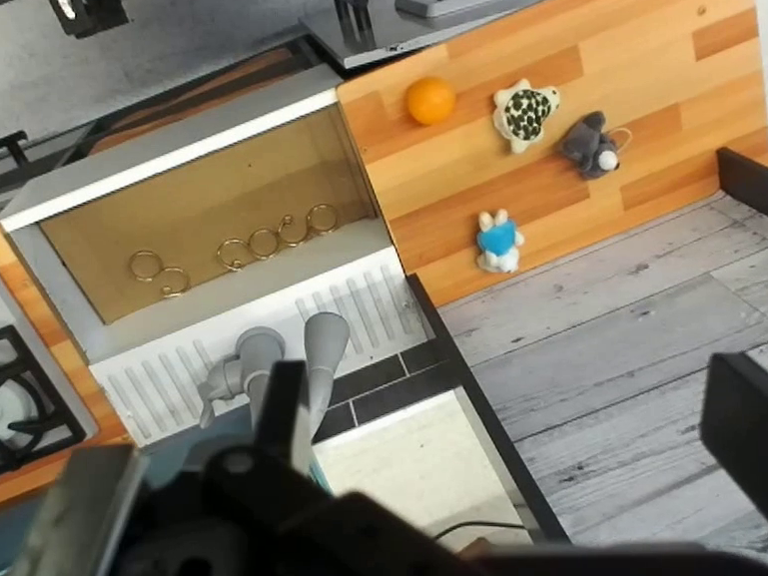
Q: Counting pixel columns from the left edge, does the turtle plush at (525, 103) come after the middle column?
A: yes
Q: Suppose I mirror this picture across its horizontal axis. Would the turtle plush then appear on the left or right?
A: right
